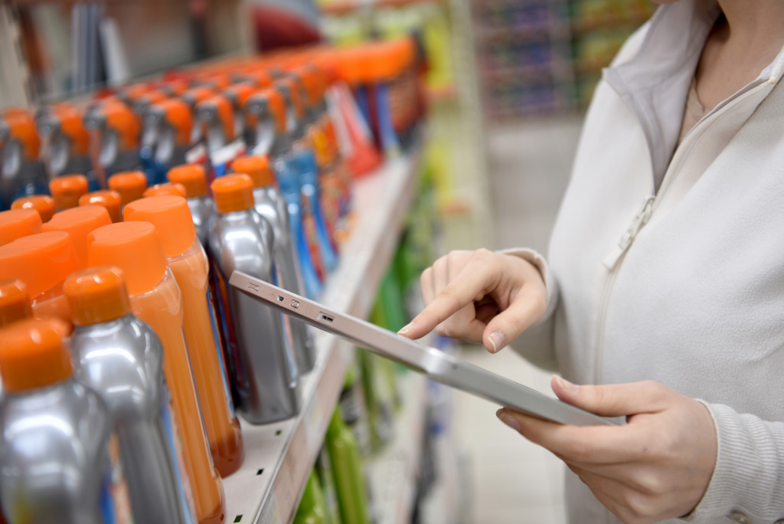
- Which one is closer up, the orange bottle cap at (129, 253) or the silver bottle at (253, 321)?
- The orange bottle cap
- the depth at the silver tablet in centimeters?
- 66.2 cm
- In the real world, how long is the silver tablet in centimeters?
- 27.1 cm
- How far does the orange bottle cap at (129, 253) extend at its longest in centimeters?
- 5.5 cm
